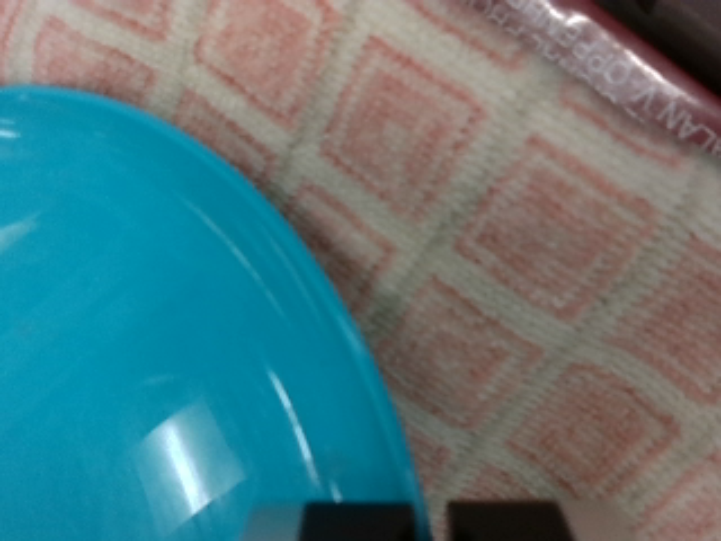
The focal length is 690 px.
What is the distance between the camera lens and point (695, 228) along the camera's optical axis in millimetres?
83

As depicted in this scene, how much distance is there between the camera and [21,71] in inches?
4.20

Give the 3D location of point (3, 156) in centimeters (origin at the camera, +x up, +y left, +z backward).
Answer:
(1.7, 5.6, -10.6)

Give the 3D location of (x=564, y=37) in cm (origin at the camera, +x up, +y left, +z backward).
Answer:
(2.8, -2.3, -8.4)

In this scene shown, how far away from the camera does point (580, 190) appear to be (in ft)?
0.28

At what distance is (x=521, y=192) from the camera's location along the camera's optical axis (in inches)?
3.46

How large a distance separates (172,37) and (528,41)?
0.158ft

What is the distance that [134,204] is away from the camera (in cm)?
10.3

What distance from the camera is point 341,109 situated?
92mm

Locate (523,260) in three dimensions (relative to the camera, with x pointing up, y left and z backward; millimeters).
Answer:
(1, -20, -90)

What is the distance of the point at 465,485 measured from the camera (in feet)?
0.34

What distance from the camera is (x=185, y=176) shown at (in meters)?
0.10

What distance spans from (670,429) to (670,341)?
1.3 cm

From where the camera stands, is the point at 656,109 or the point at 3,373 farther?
the point at 3,373

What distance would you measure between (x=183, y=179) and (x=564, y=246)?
5.4cm

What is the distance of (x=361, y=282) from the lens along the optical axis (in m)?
0.10

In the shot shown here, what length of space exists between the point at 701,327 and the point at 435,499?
46 millimetres

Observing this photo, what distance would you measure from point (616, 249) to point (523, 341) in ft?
0.06

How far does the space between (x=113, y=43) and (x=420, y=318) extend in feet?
0.19
